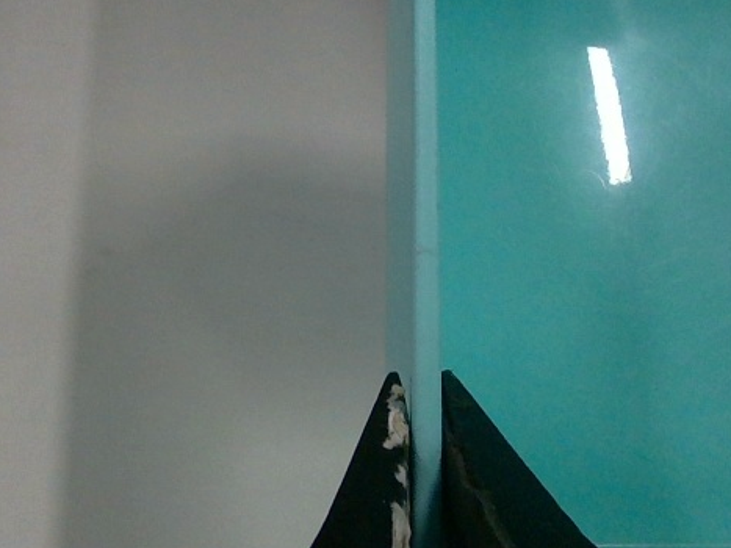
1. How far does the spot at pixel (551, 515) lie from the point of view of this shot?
7.0 centimetres
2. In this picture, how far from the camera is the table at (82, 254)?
30.2 centimetres
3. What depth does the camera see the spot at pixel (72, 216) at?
30.7 centimetres
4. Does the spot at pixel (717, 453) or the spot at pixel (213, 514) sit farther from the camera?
The spot at pixel (213, 514)
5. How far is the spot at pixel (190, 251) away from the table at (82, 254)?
5.1 centimetres
